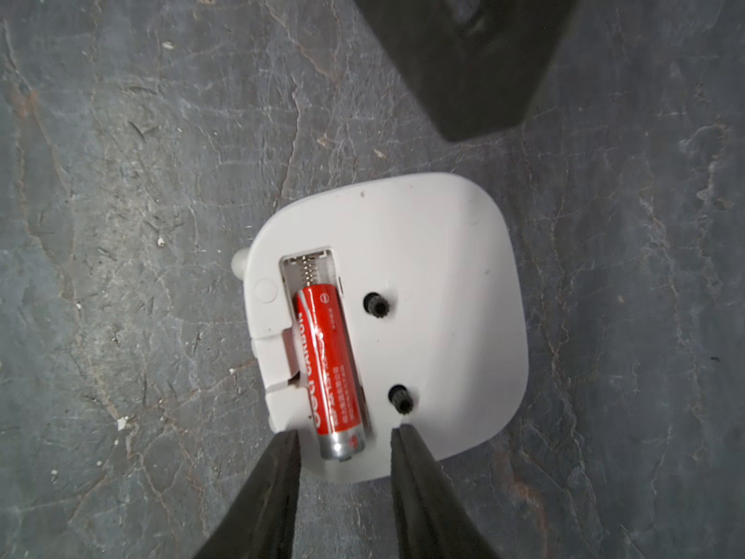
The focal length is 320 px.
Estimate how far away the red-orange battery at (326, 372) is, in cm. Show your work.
Physical size ≈ 1.4 cm
Opposite edges: (307, 376), (352, 367)
Size in pixels = √((352 - 307)² + (376 - 367)²) = 46 px
Distance = focal length × physical size / size in pixels = 320 × 1.4 / 46 = 9.7 cm
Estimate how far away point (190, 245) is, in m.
0.129
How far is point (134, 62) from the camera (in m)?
0.122
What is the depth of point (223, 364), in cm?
13.3
